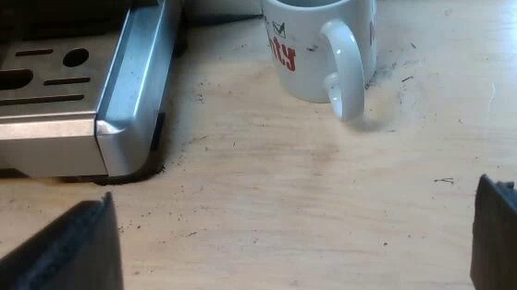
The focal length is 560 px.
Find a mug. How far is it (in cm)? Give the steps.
Location: (304, 51)
Edges: (265, 28), (375, 28)
Size in pixels = 375 - 265 = 110 px
Actual size ≈ 8.1 cm
Depth = focal length × actual size / size in pixels = 560 × 8.1 / 110 = 41.2 cm
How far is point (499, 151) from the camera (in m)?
0.395
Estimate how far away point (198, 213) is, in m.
0.394
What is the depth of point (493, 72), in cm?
44.3
